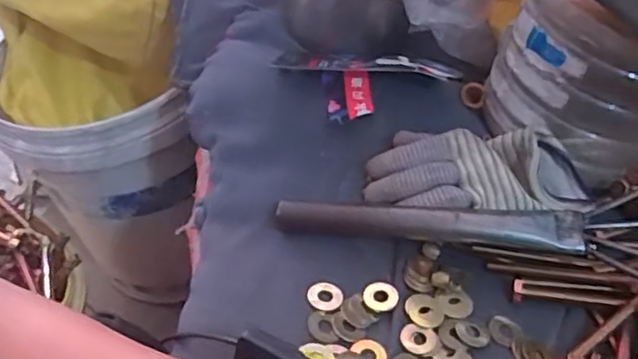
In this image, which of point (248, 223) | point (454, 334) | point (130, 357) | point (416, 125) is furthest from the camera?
point (416, 125)

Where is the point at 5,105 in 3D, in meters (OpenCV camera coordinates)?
(-0.392, -0.092, 0.793)

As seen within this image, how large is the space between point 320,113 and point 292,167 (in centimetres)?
5.8

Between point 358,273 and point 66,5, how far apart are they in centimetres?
48.0

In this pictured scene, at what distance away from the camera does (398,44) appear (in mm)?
614

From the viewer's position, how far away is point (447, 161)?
18.86 inches

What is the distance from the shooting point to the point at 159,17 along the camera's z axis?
69.8 cm

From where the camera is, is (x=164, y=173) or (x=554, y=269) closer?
(x=554, y=269)

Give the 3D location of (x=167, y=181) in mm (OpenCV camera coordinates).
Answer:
(-184, 3, 765)

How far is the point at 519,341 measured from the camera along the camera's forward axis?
1.390ft

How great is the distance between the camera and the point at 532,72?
19.55 inches

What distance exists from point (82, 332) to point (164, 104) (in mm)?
393

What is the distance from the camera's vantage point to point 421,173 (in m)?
0.480

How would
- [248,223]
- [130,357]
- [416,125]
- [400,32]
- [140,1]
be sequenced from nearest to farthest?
1. [130,357]
2. [248,223]
3. [416,125]
4. [400,32]
5. [140,1]

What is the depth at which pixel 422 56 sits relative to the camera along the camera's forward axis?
612mm

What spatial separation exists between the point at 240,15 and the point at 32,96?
317 mm

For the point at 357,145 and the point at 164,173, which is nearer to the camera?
the point at 357,145

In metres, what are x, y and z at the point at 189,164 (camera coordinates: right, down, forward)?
(-0.155, -0.018, 0.754)

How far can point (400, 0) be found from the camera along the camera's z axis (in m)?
0.566

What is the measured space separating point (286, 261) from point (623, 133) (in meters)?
0.282

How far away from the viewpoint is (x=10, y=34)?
785 millimetres

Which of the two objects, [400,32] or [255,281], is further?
[400,32]

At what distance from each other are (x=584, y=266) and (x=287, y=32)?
0.369 m
